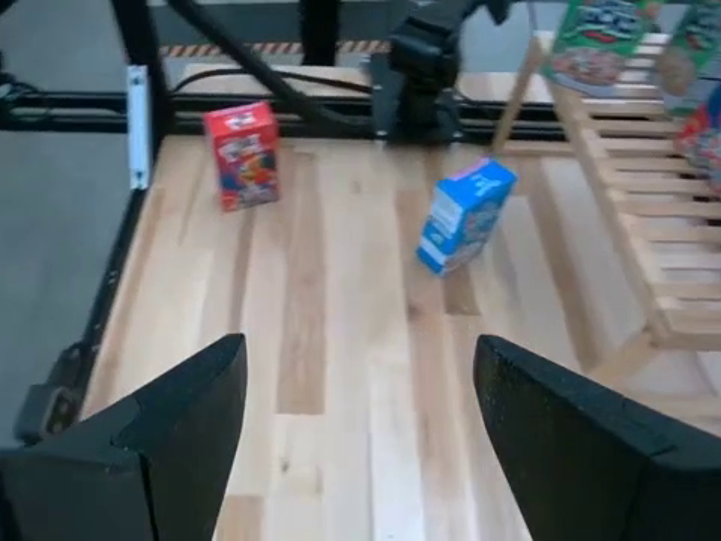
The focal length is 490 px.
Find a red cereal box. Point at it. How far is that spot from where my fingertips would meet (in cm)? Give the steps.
Where the fingertips would meet: pixel (363, 358), depth ≈ 10.9 cm
Red cereal box: pixel (241, 126), depth ≈ 53.4 cm
Ahead = object depth − fingertip depth = 53.4 − 10.9 = 42.5 cm
Right of the fingertips ≈ -9.3 cm
Down from the fingertips ≈ -18.2 cm
Distance = √(ahead² + right² + down²) = √(42.5² + (-9.3)² + (-18.2)²) = 47.2 cm
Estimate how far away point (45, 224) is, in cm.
170.7
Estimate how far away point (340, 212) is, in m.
0.633
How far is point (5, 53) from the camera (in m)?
2.350
